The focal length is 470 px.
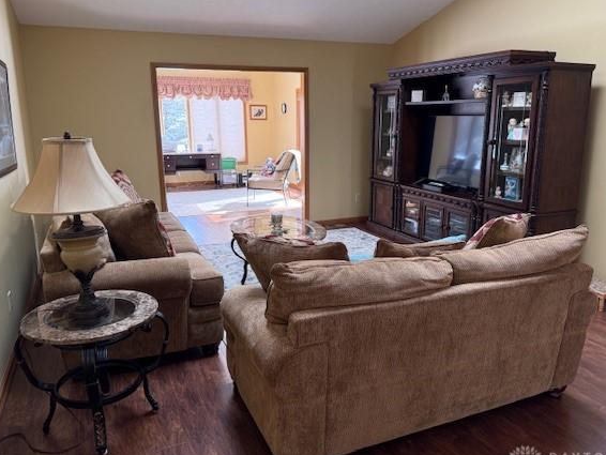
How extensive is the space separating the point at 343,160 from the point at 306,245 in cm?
433

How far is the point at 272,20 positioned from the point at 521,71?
2.62 meters

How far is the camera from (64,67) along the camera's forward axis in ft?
15.9

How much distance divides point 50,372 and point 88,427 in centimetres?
65

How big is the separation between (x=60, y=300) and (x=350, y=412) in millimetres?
1422

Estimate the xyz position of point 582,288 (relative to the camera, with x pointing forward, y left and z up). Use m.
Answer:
(2.25, -1.32, -0.29)

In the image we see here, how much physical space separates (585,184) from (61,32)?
5.14 metres

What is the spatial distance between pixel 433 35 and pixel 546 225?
273cm

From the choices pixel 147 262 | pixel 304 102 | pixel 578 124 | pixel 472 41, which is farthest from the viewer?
pixel 304 102

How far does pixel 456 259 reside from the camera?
1997 mm

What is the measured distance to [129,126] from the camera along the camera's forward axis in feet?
17.1

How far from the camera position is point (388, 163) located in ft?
18.8

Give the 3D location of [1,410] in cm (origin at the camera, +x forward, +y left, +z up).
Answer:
(230, 146, -89)

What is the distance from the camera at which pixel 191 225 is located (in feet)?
20.8

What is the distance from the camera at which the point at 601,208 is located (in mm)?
3861

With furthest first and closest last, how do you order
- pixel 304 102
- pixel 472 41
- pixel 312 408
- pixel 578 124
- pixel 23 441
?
pixel 304 102, pixel 472 41, pixel 578 124, pixel 23 441, pixel 312 408

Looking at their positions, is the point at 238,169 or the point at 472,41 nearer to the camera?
the point at 472,41

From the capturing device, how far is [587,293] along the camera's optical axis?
2.27m

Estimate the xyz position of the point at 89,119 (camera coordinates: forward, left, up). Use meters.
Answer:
(5.05, 2.30, 1.16)

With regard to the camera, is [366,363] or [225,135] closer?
[366,363]

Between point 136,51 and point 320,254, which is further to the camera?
point 136,51

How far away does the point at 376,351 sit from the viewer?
181 cm

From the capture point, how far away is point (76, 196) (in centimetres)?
187
